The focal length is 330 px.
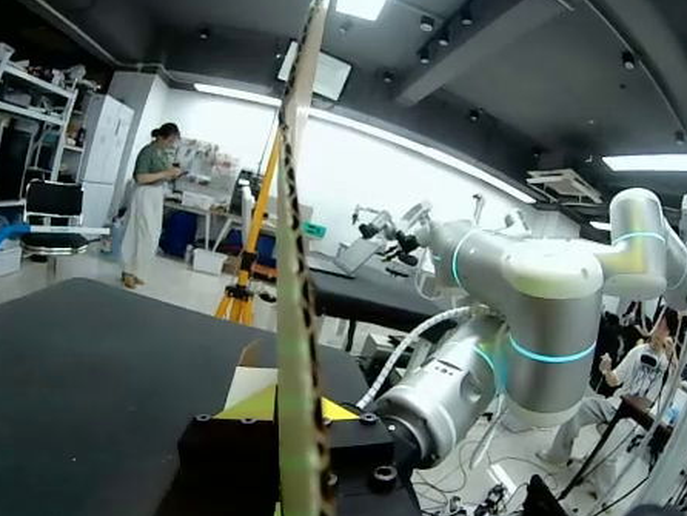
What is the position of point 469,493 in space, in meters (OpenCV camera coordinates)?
(0.694, 1.153, 1.234)

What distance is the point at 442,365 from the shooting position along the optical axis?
1.074ft

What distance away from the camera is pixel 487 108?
427.6 cm

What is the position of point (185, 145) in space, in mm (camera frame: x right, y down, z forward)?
(-2327, -1747, 4307)

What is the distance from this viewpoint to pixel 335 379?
55.1 centimetres

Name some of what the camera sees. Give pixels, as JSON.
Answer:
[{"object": "panel", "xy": [298, 324]}]

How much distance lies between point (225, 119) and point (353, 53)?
2.161 meters

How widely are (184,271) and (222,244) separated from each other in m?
0.877

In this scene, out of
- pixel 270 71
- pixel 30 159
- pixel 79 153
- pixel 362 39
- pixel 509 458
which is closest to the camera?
pixel 509 458

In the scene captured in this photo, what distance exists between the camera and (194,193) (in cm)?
430.0

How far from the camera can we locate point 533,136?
447.4 cm

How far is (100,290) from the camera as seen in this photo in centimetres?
55.8

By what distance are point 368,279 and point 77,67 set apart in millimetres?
3824

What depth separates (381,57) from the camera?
147.99 inches

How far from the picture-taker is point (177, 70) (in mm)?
3811

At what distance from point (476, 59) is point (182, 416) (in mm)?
3430

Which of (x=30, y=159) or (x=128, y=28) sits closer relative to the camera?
(x=30, y=159)

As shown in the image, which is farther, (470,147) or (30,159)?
(470,147)
